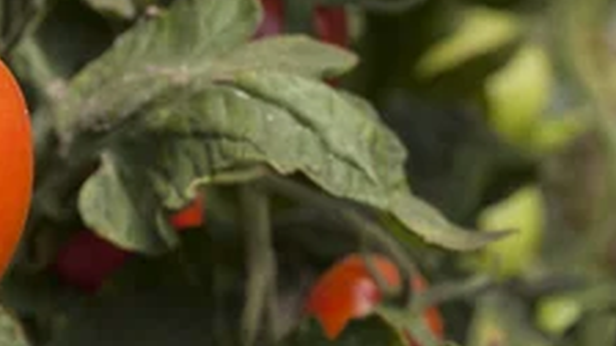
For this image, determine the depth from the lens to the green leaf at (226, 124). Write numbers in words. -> Sixty-one centimetres
